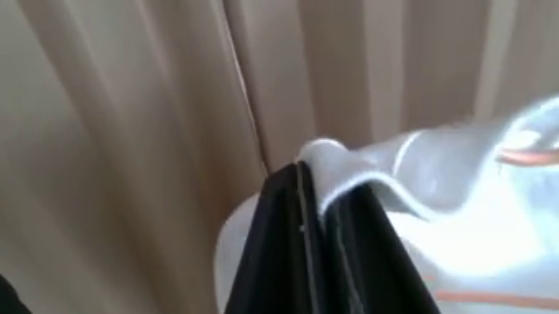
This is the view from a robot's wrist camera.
Which one is more in the foreground, the spot at 548,20 or the spot at 112,5?
=> From the camera's viewpoint, the closer of the spot at 548,20 and the spot at 112,5 is the spot at 112,5.
How far back from the lens is the spot at 331,124? A rough figure will do.
=> The image puts the spot at 331,124 at a depth of 932 mm.
If I'm looking through this camera, how far away is the spot at 41,309? A rough figure will do.
=> The camera sees the spot at 41,309 at a depth of 1046 mm.
depth from camera for the spot at 337,130
A rough figure will do.
=> The range from the camera to the spot at 337,130 is 942 mm.
Checking: how far is the spot at 23,60 from my camera right now? A rough figure will do.
=> The distance between the lens and the spot at 23,60 is 704 mm.
Give the depth of the spot at 101,204 relative to the camera. A rough figure will do.
=> In camera coordinates, the spot at 101,204 has a depth of 901 mm.
Length of the straight line joining the spot at 337,130 and the spot at 101,204? A rough figure will do.
=> The vector from the spot at 337,130 to the spot at 101,204 has a length of 427 mm.
